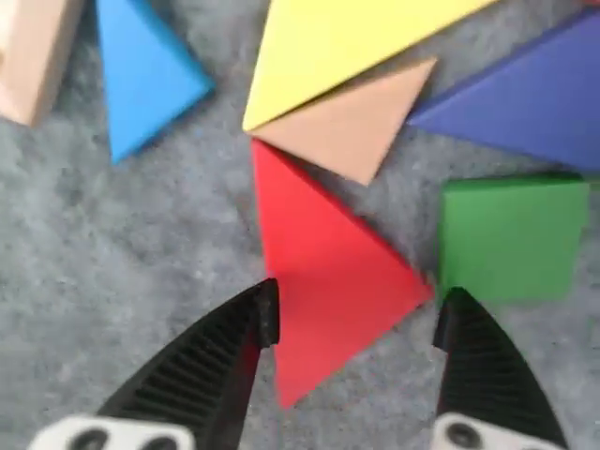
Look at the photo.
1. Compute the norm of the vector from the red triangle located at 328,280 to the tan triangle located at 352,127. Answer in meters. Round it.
0.05 meters.
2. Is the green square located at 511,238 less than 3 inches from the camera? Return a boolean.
False
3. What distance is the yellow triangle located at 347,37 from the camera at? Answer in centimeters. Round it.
11 centimeters.
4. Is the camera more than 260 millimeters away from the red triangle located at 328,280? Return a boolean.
False
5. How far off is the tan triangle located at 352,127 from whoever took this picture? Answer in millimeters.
120 millimeters.
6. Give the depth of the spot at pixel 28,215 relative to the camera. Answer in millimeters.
138 millimeters.
